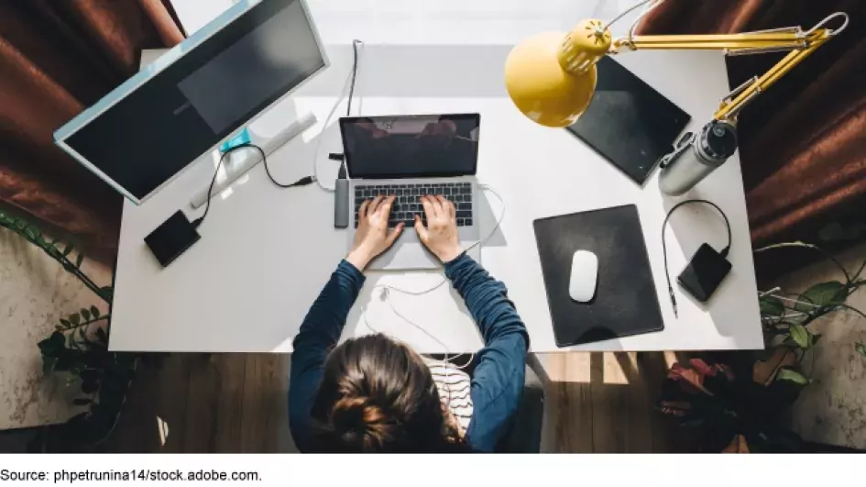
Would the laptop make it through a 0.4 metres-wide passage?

Yes

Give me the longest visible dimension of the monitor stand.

0.33 metres

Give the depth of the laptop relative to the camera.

2.04 metres

